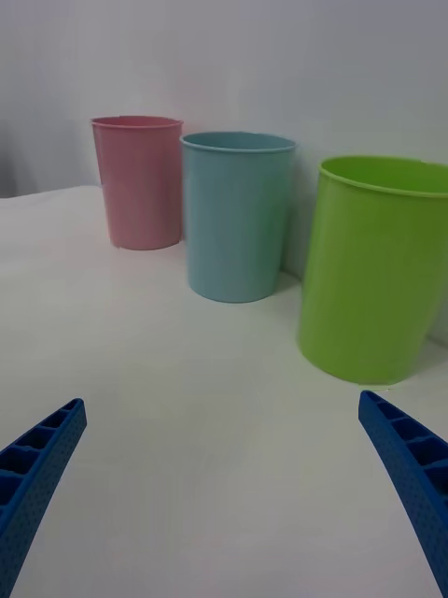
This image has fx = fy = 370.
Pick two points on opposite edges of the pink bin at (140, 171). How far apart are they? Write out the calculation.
True size: about 26.5 cm
Opposite edges: (136, 116), (136, 249)
Size in the image = 249 - 116 = 133 px
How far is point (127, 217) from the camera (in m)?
0.68
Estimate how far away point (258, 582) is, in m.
0.25
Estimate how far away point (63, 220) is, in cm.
83.6
